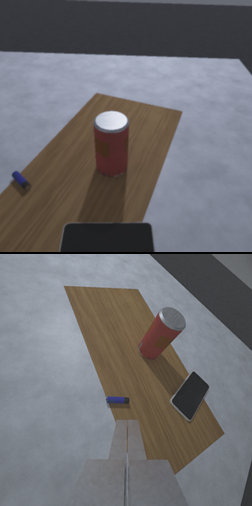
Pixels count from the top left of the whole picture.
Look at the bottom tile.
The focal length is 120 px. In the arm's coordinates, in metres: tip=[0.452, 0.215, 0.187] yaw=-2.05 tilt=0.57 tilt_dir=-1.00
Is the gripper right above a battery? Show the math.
Battery: at (117, 400)
Going straight down, the gripper lands at: (107, 429)
Offset right in the picture ≈ 0.015 m
Offset up in the picture ≈ 0.057 m
Picture right, in the arm's axes = (cos(yaw), sin(yaw)) = (cos(-2.05), sin(-2.05)) = (-0.461, -0.887)
Picture up, in the arm's axes = (-sin(yaw), cos(yaw)) = (0.887, -0.461)
Move = offset right × picture right + offset up × picture up = 0.015 × (-0.461, -0.887) + 0.057 × (0.887, -0.461) = (0.044, -0.040) m
Goal = tip + move = (0.452, 0.215) + (0.044, -0.040) = (0.496, 0.175) m
Distance to move = √(0.044² + (-0.040)²) = 0.059 m
Lined up (within 0.02 m)? 0.059 ≥ 0.02, so no
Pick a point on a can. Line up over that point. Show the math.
Can: at (161, 333)
Going straight down, the gripper lands at: (107, 429)
Offset right in the picture ≈ 0.087 m
Offset up in the picture ≈ 0.191 m
Picture right, in the arm's axes = (cos(yaw), sin(yaw)) = (cos(-2.05), sin(-2.05)) = (-0.461, -0.887)
Picture up, in the arm's axes = (-sin(yaw), cos(yaw)) = (0.887, -0.461)
Move = offset right × picture right + offset up × picture up = 0.087 × (-0.461, -0.887) + 0.191 × (0.887, -0.461) = (0.129, -0.165) m
Goal = tip + move = (0.452, 0.215) + (0.129, -0.165) = (0.581, 0.050) m
Distance to move = √(0.129² + (-0.165)²) = 0.209 m
Lined up already (within 0.02 m)? 0.209 ≥ 0.02, so no
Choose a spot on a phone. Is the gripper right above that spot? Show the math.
Phone: at (189, 396)
Going straight down, the gripper lands at: (107, 429)
Offset right in the picture ≈ 0.218 m
Offset up in the picture ≈ 0.087 m
Picture right, in the arm's axes = (cos(yaw), sin(yaw)) = (cos(-2.05), sin(-2.05)) = (-0.461, -0.887)
Picture up, in the arm's axes = (-sin(yaw), cos(yaw)) = (0.887, -0.461)
Move = offset right × picture right + offset up × picture up = 0.218 × (-0.461, -0.887) + 0.087 × (0.887, -0.461) = (-0.023, -0.233) m
Goal = tip + move = (0.452, 0.215) + (-0.023, -0.233) = (0.429, -0.018) m
Distance to move = √((-0.023)² + (-0.233)²) = 0.234 m
Lined up (within 0.02 m)? 0.234 ≥ 0.02, so no
